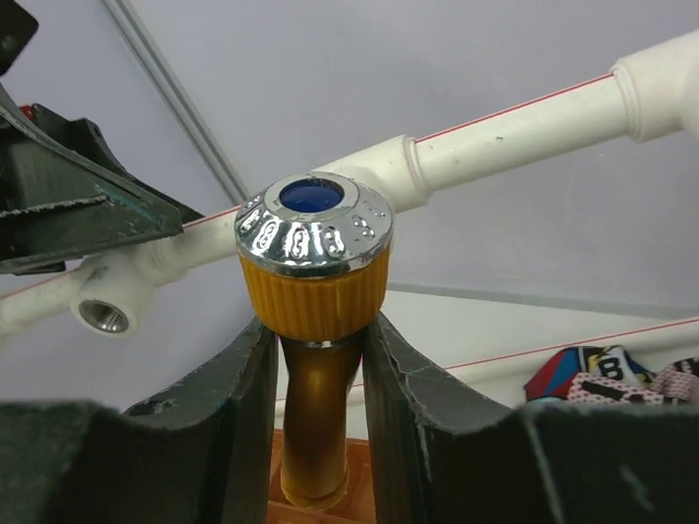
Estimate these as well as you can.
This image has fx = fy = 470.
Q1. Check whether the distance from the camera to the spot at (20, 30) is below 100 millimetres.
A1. No.

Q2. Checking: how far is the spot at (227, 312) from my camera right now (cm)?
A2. 91.6 centimetres.

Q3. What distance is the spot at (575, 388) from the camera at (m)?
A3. 0.468 metres.

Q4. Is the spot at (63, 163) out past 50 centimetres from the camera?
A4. No.

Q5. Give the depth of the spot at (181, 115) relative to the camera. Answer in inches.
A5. 31.5 inches.

